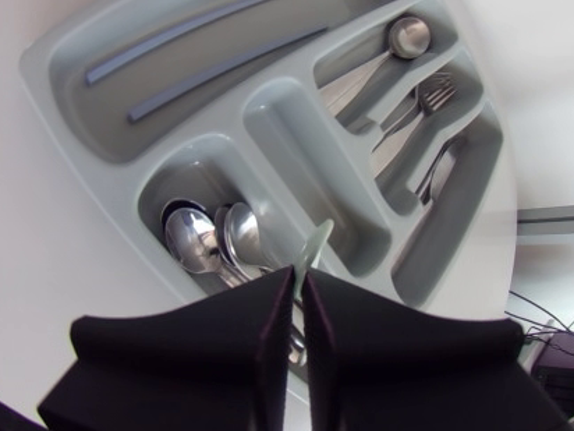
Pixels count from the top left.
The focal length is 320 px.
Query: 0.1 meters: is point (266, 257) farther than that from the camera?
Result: yes
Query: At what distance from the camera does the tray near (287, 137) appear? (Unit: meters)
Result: 0.191 meters
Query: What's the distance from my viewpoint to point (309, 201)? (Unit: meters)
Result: 0.206 meters
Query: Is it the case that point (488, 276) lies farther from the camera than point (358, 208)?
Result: yes
